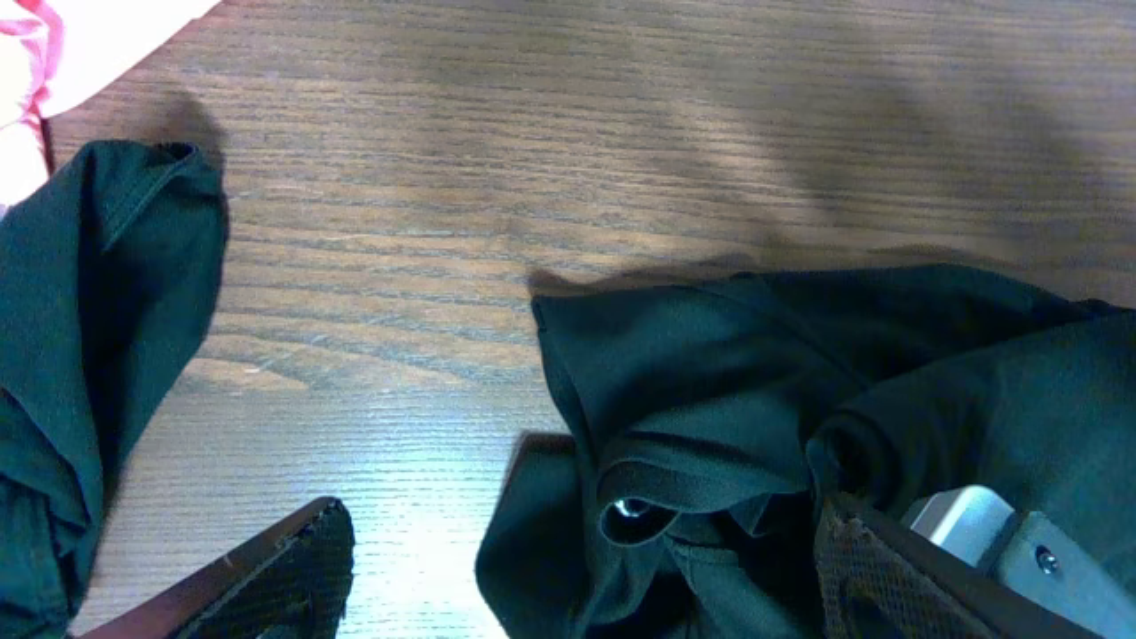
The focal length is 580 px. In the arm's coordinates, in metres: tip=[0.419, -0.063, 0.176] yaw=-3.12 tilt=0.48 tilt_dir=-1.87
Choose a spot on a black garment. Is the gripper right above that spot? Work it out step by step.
Black garment: pixel (758, 391)
Spot straight below the gripper: (508, 391)
Offset right in the image ~ 0.103 m
Offset up in the image ~ 0.004 m
Image right, in the arm's axes = (cos(yaw), sin(yaw)) = (cos(-3.12), sin(-3.12)) = (-1.000, -0.022)
Image up, in the arm's axes = (-sin(yaw), cos(yaw)) = (0.022, -1.000)
Move = offset right * image right + offset up * image up = 0.103 * (-1.000, -0.022) + 0.004 * (0.022, -1.000) = (-0.103, -0.006) m
Target = tip + move = (0.419, -0.063) + (-0.103, -0.006) = (0.316, -0.069) m
Distance to move = sqrt((-0.103)**2 + (-0.006)**2) = 0.103 m
Lined up (within 0.02 m)? 0.103 >= 0.02, so no
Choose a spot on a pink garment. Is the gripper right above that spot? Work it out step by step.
Pink garment: pixel (73, 41)
Spot straight below the gripper: (508, 391)
Offset right in the image ~ -0.181 m
Offset up in the image ~ 0.148 m
Image right, in the arm's axes = (cos(yaw), sin(yaw)) = (cos(-3.12), sin(-3.12)) = (-1.000, -0.022)
Image up, in the arm's axes = (-sin(yaw), cos(yaw)) = (0.022, -1.000)
Move = offset right * image right + offset up * image up = -0.181 * (-1.000, -0.022) + 0.148 * (0.022, -1.000) = (0.184, -0.144) m
Target = tip + move = (0.419, -0.063) + (0.184, -0.144) = (0.603, -0.207) m
Distance to move = sqrt(0.184**2 + (-0.144)**2) = 0.234 m
Lined up (within 0.02 m)? 0.234 >= 0.02, so no
